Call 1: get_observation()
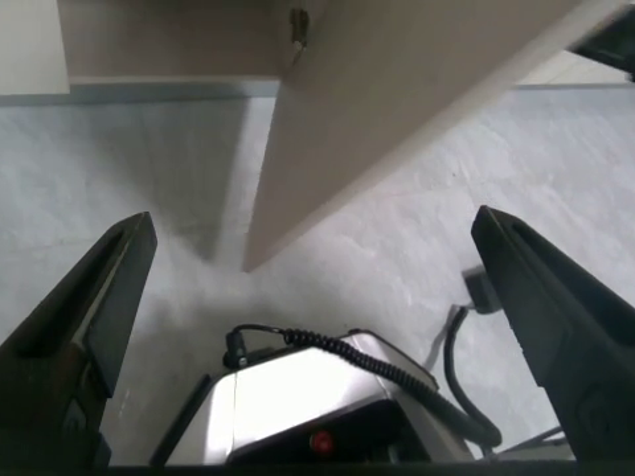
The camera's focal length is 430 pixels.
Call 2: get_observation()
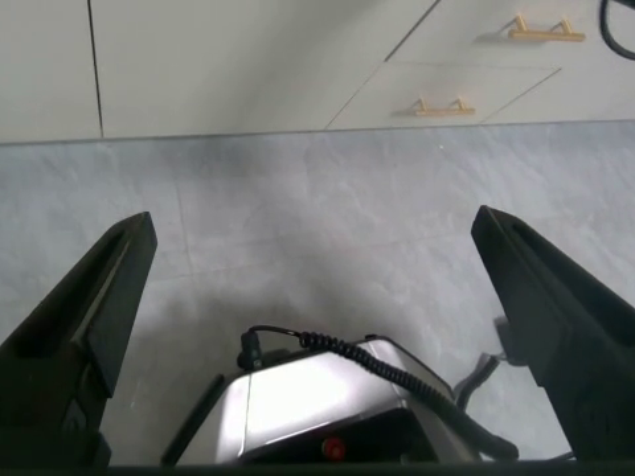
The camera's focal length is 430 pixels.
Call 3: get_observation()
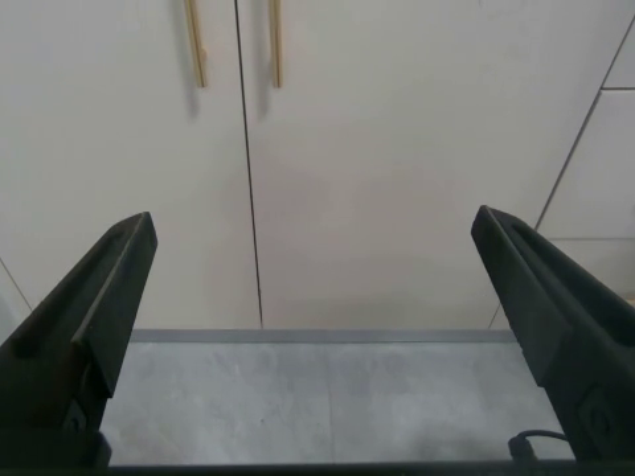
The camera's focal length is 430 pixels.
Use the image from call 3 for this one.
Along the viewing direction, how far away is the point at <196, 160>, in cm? 49.9
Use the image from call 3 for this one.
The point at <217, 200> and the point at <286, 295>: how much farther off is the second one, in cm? 12.9
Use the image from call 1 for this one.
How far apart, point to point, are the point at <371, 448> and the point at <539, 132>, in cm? 110.3
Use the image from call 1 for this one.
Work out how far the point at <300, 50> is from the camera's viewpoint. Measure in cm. 75.9
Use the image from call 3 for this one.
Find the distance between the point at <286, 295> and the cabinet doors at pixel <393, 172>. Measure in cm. 26.0
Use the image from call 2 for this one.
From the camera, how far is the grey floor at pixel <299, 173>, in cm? 89.7
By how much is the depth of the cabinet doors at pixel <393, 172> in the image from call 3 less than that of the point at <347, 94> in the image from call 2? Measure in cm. 15.5
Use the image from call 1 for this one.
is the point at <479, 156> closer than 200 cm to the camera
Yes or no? yes
